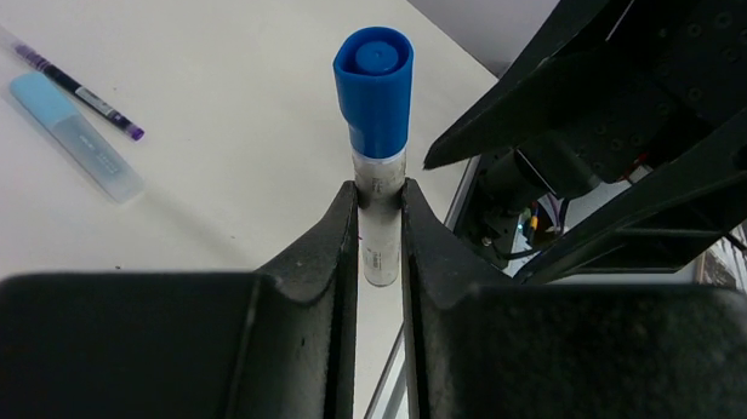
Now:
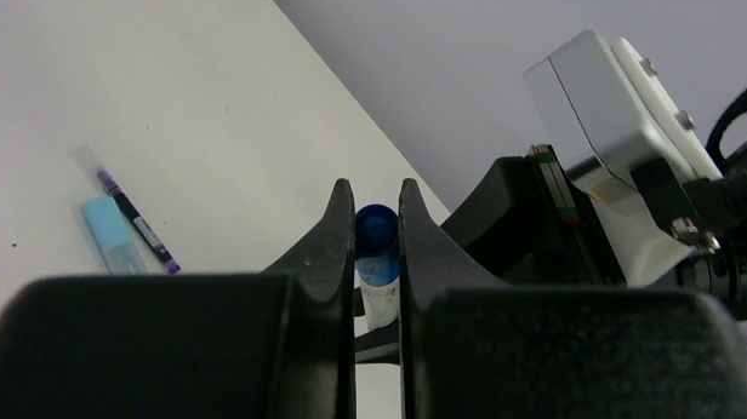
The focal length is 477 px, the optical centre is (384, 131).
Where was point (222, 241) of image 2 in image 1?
[184, 96]
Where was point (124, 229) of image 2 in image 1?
[66, 102]
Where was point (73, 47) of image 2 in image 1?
out of view
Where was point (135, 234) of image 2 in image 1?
[81, 105]
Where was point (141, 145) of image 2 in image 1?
[61, 10]
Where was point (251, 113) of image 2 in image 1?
out of view
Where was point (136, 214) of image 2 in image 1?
[76, 85]
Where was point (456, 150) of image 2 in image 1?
out of view
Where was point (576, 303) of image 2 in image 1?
on the gripper
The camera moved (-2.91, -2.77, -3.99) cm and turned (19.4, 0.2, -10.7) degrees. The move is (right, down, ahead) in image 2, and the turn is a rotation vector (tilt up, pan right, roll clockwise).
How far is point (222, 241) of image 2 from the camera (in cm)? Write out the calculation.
Same point in image 1: (184, 96)
Lens distortion: small
Without the rotation = (184, 96) rotated by (-19.4, -0.2, 10.7) degrees = (173, 221)
Disparity in x = 173 − 222 = -49 px
Pixels from centre = 173 − 384 = -211 px
Depth = (focal length × move right − pixels from centre × move ahead) ÷ disparity = (477 × (-2.91) − (-211) × (-3.99)) ÷ (-49) = (-1388.07 − 841.89) ÷ (-49) = -2229.96 ÷ (-49) = 45.5 cm
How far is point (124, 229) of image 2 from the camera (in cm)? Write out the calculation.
Same point in image 1: (66, 102)
Lens distortion: small
Without the rotation = (66, 102) rotated by (-19.4, -0.2, 10.7) degrees = (54, 205)
Disparity in x = 54 − 124 = -70 px
Pixels from centre = 54 − 384 = -330 px
Depth = (focal length × move right − pixels from centre × move ahead) ÷ disparity = (477 × (-2.91) − (-330) × (-3.99)) ÷ (-70) = (-1388.07 − 1316.7) ÷ (-70) = -2704.77 ÷ (-70) = 38.6 cm
